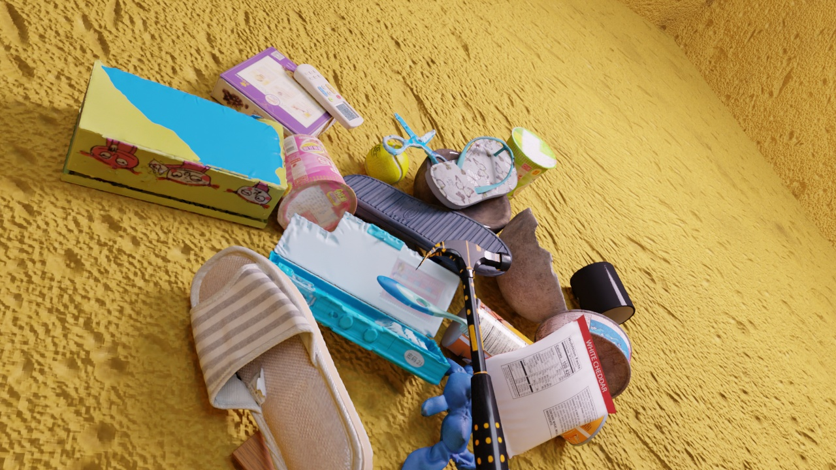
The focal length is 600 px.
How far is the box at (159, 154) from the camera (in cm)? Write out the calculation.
Edges: (76, 120), (287, 184)
True span ≈ 24.9 cm
Span in the image = √((287 − 76)² + (184 − 120)²) = 220 px
Depth = focal length × true span ÷ span in the image = 600 × 24.9 ÷ 220 = 67.9 cm
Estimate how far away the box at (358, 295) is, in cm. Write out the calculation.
Edges: (268, 257), (447, 360)
True span ≈ 23.8 cm
Span in the image = √((447 − 268)² + (360 − 257)²) = 207 px
Depth = focal length × true span ÷ span in the image = 600 × 23.8 ÷ 207 = 69.0 cm
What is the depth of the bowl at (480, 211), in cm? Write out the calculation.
Edges: (416, 172), (511, 215)
True span ≈ 16.2 cm
Span in the image = √((511 − 416)² + (215 − 172)²) = 104 px
Depth = focal length × true span ÷ span in the image = 600 × 16.2 ÷ 104 = 93.5 cm
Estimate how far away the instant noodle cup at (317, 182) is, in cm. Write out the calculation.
Edges: (317, 137), (317, 224)
True span ≈ 10.9 cm
Span in the image = 224 − 137 = 87 px
Depth = focal length × true span ÷ span in the image = 600 × 10.9 ÷ 87 = 75.2 cm
